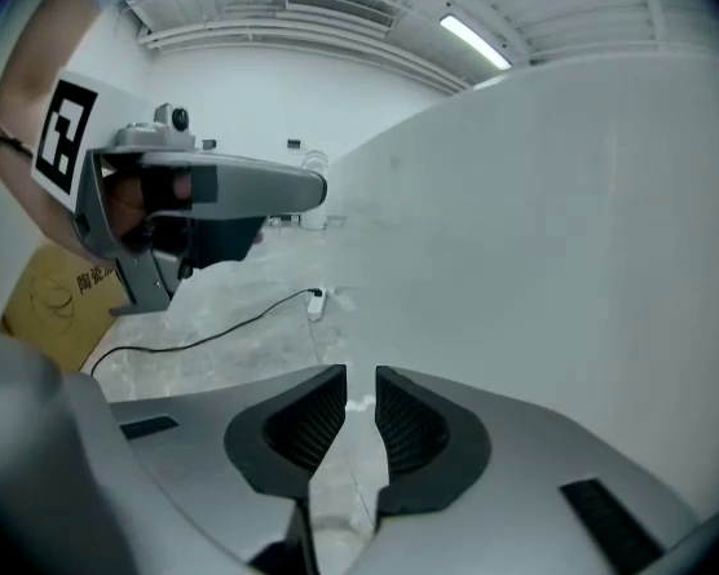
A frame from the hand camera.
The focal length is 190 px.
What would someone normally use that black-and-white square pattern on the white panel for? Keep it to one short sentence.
It's a marker that a camera uses to track an object's position and orientation.

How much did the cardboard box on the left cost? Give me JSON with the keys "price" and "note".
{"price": null, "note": "The photo doesn't show what the box cost, so I can't tell."}

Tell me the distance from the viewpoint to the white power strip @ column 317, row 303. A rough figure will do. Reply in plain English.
It's about 81 cm away.

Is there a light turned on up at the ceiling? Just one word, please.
Yes

